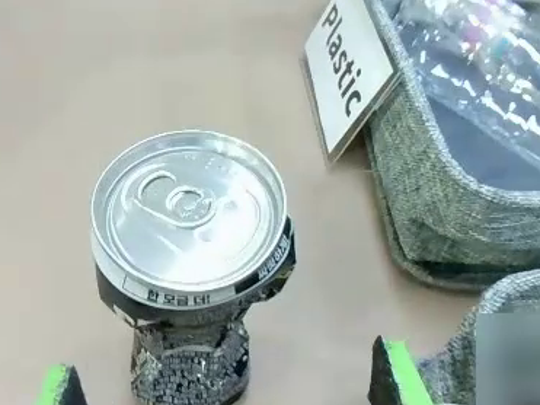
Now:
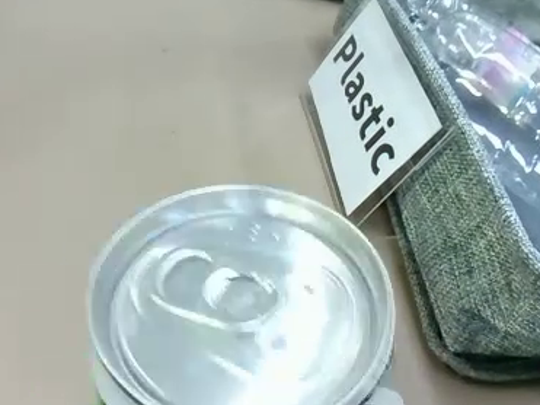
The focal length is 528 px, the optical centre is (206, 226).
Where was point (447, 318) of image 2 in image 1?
[402, 229]
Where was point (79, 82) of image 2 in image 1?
[110, 56]
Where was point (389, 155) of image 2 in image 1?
[357, 99]
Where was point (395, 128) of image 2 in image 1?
[361, 77]
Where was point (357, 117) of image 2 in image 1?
[336, 71]
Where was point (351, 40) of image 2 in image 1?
[334, 7]
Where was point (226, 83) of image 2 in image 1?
[234, 51]
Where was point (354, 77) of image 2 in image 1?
[335, 39]
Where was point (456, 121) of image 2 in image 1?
[399, 65]
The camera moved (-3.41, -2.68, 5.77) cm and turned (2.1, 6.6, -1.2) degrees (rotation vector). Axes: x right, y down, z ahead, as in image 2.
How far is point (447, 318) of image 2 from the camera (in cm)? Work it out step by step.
Match in image 1: (402, 229)
Lens distortion: too large to triangulate
Depth ~ 21.3 cm
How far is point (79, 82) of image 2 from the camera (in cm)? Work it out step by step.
Match in image 1: (110, 56)
Lens distortion: too large to triangulate
Depth ~ 32.9 cm
